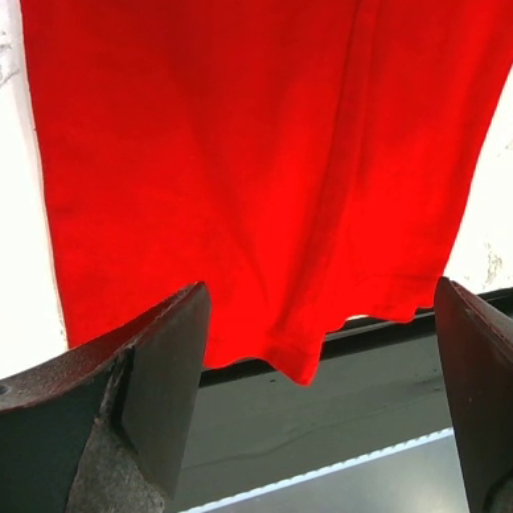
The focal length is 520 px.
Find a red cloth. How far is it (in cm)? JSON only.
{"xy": [266, 87], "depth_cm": 21.5}
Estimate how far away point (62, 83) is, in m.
0.189
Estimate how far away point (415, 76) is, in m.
0.239
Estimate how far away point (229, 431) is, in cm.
33.1
